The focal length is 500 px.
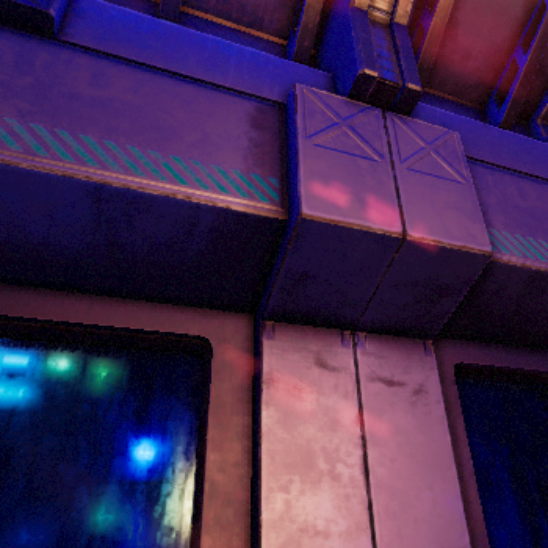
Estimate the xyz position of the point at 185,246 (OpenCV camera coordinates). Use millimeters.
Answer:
(-331, -104, 2048)

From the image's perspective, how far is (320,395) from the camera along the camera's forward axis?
81.4 inches

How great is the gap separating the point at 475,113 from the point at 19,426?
3.00 meters

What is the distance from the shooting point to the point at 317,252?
1955mm

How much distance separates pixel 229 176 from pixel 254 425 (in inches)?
39.0

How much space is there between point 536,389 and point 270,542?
1.92 meters

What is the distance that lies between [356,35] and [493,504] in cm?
236

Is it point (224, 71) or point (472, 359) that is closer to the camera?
point (224, 71)

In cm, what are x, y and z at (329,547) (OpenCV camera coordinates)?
(21, 98, 176)

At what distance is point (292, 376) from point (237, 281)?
469 millimetres

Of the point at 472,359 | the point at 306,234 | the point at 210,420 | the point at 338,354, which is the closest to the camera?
the point at 306,234

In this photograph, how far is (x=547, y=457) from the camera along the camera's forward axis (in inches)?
100

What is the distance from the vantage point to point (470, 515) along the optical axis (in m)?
2.07

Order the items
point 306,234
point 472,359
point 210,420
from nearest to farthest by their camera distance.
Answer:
point 306,234, point 210,420, point 472,359

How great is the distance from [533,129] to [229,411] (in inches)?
108

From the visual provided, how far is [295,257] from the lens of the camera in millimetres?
1964

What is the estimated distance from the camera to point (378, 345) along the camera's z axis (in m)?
2.28

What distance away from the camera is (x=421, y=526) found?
1.87 m

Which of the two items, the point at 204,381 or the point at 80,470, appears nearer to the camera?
the point at 80,470

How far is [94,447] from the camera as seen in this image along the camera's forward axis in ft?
6.67

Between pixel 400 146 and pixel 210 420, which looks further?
pixel 400 146

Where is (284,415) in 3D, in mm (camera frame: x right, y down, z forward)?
(52, 564, 1981)

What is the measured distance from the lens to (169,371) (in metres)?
2.27
